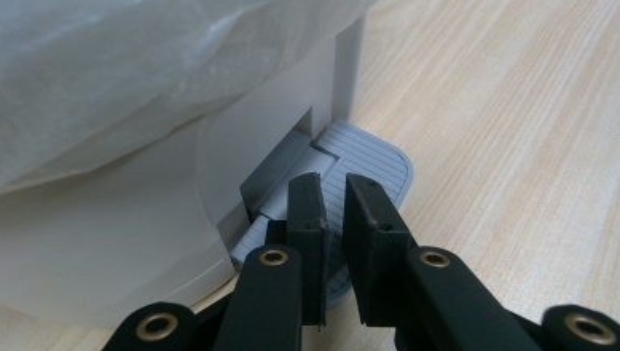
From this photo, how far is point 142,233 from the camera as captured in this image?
0.216 ft

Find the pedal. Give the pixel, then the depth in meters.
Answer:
[365, 158], 0.115 meters

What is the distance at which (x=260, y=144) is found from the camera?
8.4 centimetres

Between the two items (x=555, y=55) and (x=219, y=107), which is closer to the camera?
(x=219, y=107)

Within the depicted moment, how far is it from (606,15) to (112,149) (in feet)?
0.893

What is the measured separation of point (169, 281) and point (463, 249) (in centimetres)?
9.5

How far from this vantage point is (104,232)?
2.39 inches

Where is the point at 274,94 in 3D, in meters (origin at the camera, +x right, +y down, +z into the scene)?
(-0.008, -0.019, 0.080)

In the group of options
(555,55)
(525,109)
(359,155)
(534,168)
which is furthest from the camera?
(555,55)

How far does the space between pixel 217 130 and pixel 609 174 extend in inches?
6.04

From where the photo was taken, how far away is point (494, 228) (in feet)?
0.411

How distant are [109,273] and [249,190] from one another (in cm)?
4.0

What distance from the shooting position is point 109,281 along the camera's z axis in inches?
2.84

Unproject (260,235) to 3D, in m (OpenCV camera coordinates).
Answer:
(-0.014, 0.016, 0.095)

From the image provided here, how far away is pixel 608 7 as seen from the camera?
21.2 cm

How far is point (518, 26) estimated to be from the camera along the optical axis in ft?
0.673

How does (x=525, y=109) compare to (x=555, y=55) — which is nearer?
(x=525, y=109)

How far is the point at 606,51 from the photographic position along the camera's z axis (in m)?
0.186
